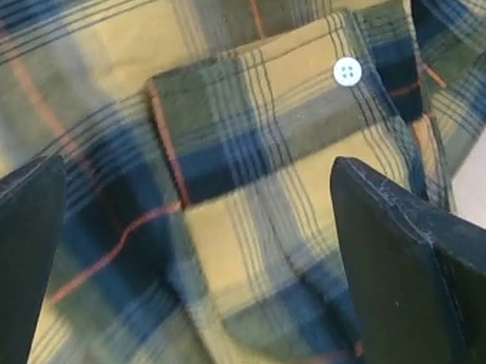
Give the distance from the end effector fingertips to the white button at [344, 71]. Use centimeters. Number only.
11.5
